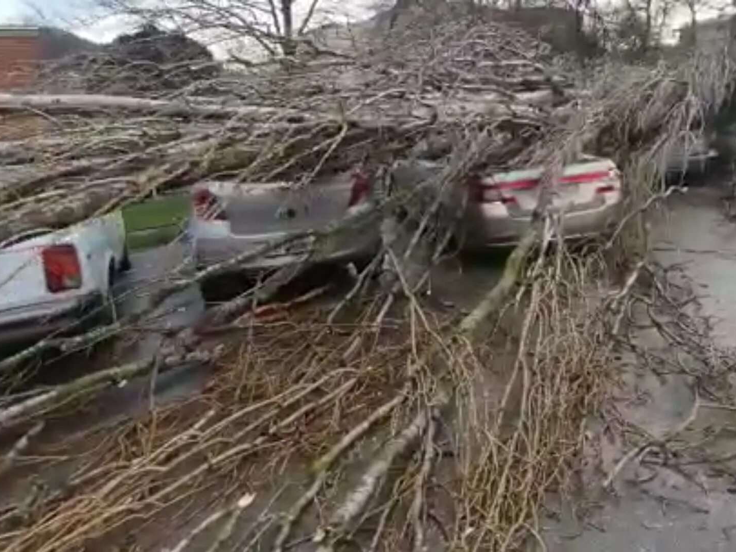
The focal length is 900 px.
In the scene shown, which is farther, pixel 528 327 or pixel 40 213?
pixel 528 327

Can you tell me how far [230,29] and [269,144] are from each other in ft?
2.05

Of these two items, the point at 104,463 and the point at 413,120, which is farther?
the point at 413,120

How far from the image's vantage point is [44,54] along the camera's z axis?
301cm

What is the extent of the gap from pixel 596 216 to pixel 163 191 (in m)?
2.03

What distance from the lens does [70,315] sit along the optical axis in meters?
3.19

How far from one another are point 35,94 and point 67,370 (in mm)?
877

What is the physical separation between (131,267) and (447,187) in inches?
57.0

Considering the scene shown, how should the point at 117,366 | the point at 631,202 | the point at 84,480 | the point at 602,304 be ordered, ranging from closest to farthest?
the point at 84,480 < the point at 117,366 < the point at 602,304 < the point at 631,202

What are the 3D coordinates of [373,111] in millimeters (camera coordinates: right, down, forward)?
(24, -682, 3751)

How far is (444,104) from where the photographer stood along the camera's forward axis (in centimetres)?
403

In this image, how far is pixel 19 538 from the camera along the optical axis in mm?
2174

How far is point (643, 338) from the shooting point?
3.76 meters

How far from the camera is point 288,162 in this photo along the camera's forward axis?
3.53m

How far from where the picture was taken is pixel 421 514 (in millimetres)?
2455

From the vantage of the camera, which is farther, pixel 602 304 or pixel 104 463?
pixel 602 304

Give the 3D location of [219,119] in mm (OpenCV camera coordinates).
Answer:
(-549, -579, 3369)

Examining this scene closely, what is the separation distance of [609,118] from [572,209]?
3.19 feet

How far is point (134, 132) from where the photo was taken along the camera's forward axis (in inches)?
123

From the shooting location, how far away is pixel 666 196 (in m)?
4.66

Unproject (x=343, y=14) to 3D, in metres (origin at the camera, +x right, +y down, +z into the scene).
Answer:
(-0.10, -1.10, 3.81)

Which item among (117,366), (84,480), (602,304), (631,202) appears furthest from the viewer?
(631,202)

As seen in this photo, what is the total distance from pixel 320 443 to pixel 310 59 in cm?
178
